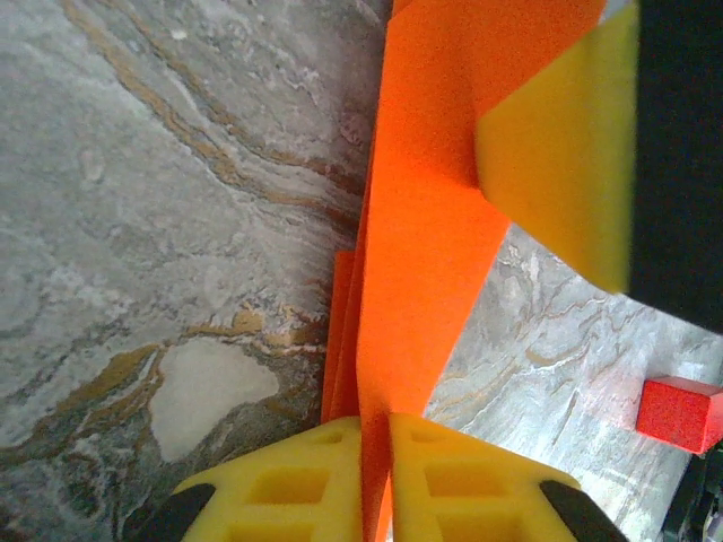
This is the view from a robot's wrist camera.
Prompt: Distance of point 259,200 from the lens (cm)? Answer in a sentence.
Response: I'd say 7 centimeters.

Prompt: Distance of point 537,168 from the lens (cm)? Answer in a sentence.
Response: I'd say 7 centimeters.

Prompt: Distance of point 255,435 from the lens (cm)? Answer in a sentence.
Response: I'd say 8 centimeters.

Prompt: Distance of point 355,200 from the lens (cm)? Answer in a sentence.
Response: I'd say 9 centimeters.

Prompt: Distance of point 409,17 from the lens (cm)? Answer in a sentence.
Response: I'd say 8 centimeters.

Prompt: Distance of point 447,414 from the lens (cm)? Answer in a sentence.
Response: I'd say 12 centimeters.

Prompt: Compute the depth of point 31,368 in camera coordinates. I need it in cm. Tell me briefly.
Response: Close to 6 centimeters.

